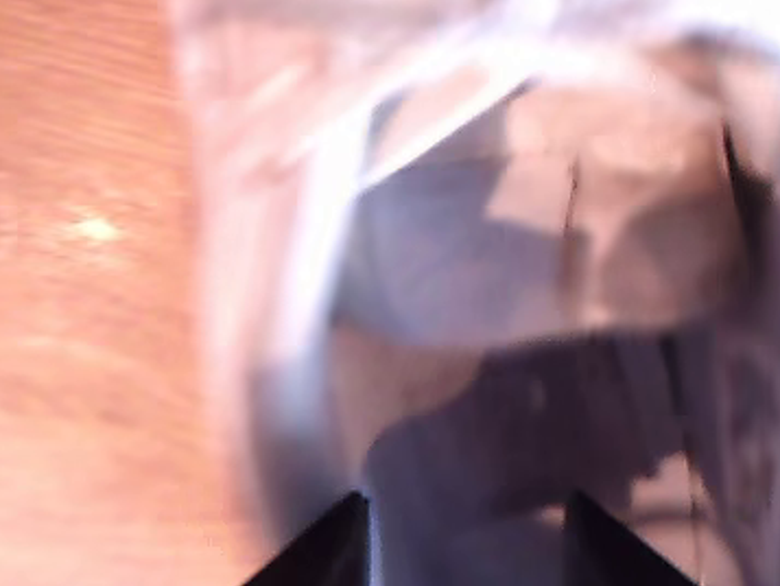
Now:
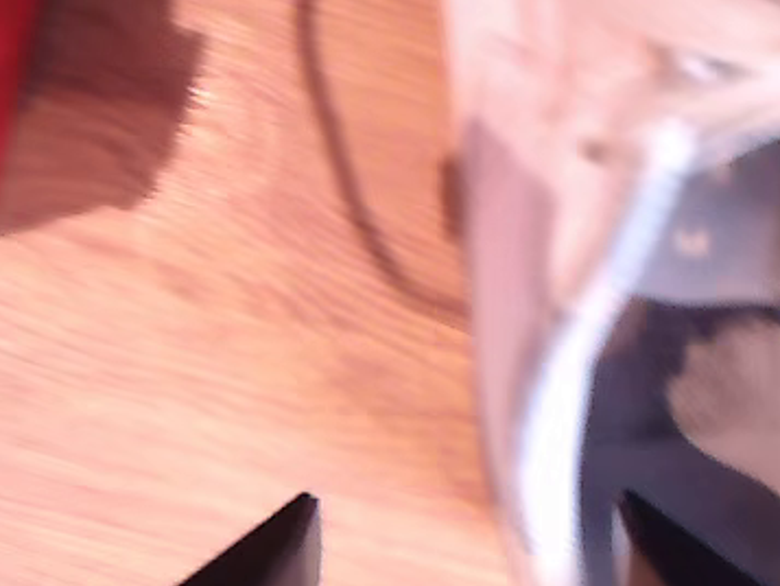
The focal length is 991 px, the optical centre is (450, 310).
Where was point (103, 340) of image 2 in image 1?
out of view
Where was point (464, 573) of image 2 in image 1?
out of view
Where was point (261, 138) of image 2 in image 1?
[3, 212]
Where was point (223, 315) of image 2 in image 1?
out of view
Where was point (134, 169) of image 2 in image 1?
out of view
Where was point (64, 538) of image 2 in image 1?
out of view
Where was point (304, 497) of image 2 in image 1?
on the gripper
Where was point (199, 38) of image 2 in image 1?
out of view
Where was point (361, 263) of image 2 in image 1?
[126, 347]
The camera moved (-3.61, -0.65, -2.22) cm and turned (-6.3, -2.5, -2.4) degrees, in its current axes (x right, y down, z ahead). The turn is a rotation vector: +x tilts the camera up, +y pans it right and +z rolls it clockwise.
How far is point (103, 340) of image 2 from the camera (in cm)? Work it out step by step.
In image 1: out of view, so can't triangulate
Depth: about 23.6 cm
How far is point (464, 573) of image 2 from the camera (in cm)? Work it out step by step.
In image 1: out of view, so can't triangulate
Depth: about 25.1 cm
